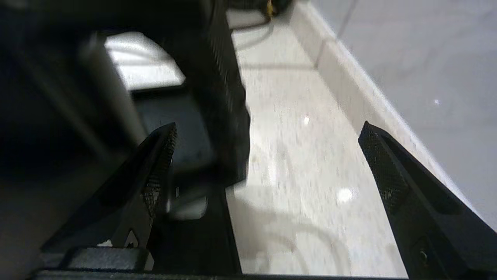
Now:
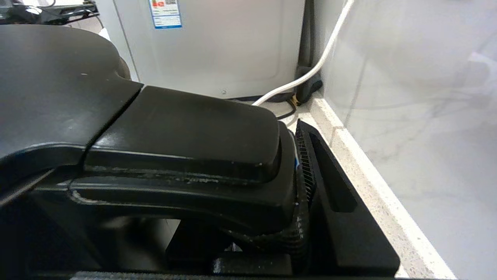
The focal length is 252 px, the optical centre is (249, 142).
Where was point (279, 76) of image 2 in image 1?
out of view
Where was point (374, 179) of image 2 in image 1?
[380, 107]
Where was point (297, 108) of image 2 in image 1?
[272, 19]
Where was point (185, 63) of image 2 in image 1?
out of view
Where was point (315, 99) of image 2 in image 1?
[297, 4]
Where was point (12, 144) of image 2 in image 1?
out of view
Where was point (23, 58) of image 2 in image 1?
out of view
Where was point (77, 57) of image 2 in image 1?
out of view
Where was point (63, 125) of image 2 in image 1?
out of view
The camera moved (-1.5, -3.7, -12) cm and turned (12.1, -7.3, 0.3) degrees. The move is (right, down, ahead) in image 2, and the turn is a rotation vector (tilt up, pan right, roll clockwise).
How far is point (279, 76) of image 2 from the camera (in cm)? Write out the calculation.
Match in image 1: out of view, so can't triangulate
Depth by eye: about 54.1 cm
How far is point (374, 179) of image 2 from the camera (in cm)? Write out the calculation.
Match in image 1: (380, 107)
Lens distortion: small
Without the rotation = (380, 107) rotated by (-12.1, 7.3, -0.3) degrees = (423, 159)
Disparity in x = 423 - 374 = 49 px
Pixels from centre = 423 - 249 = 174 px
Depth = (focal length * move right - pixels from centre * move ahead) / disparity = (252 * (-1.5) - 174 * (-12)) / 49 = (-378 - (-2088)) / 49 = 1710 / 49 = 34.9 cm
